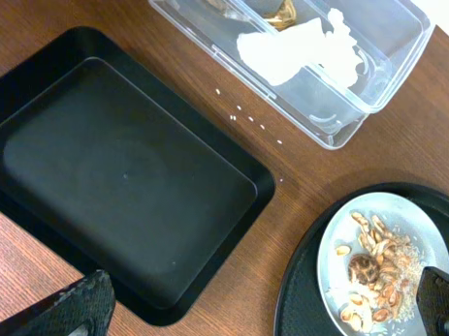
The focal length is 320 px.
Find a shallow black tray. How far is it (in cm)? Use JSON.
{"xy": [96, 159], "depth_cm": 33.0}
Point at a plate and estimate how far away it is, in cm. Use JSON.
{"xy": [404, 217], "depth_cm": 40.5}
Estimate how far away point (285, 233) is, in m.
0.371
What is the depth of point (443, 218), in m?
0.435
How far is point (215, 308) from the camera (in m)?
0.329
